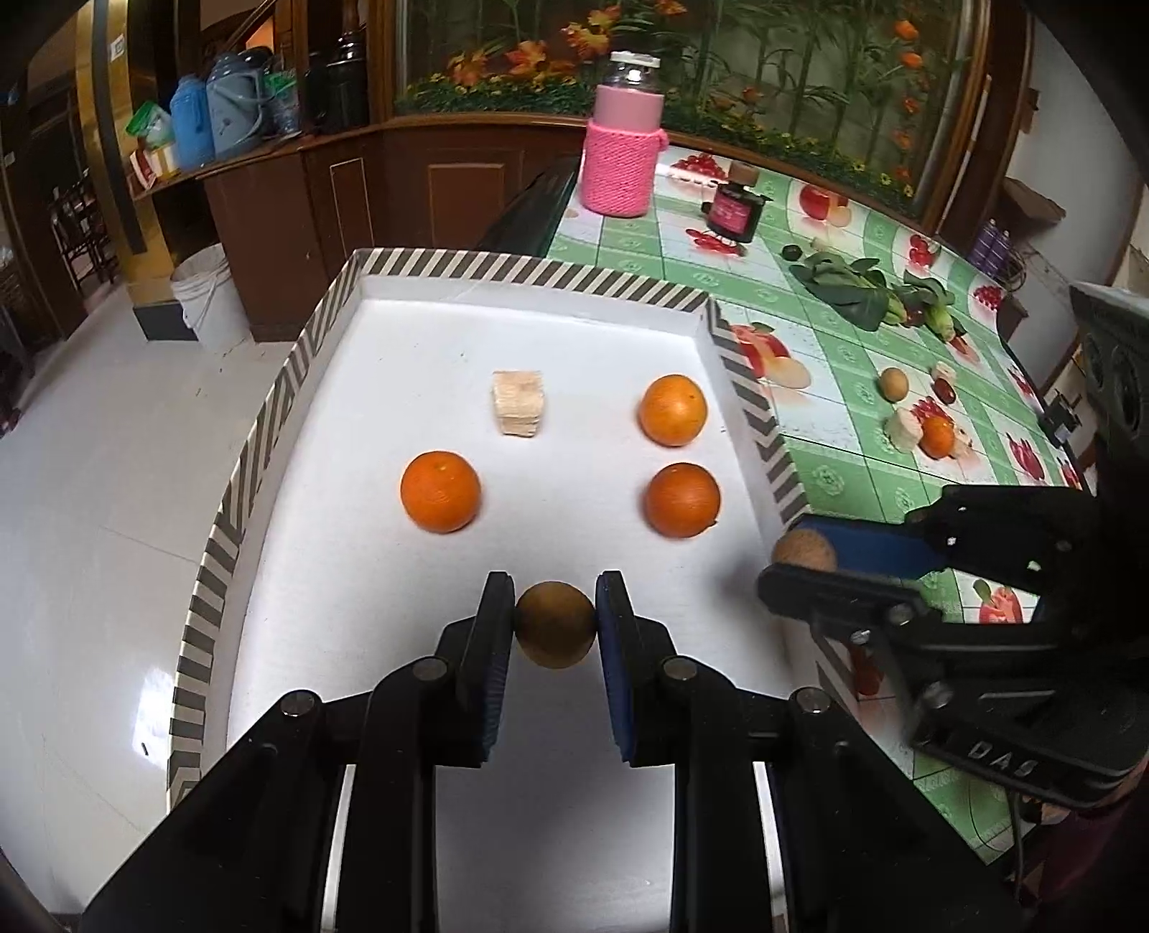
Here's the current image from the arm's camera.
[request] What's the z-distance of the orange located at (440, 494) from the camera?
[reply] 15cm.
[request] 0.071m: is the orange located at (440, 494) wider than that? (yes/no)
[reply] No.
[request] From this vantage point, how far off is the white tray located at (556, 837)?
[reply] 11cm.
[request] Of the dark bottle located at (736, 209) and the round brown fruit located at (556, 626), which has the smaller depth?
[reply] The round brown fruit.
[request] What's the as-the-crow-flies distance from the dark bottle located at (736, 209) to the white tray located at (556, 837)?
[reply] 52cm.
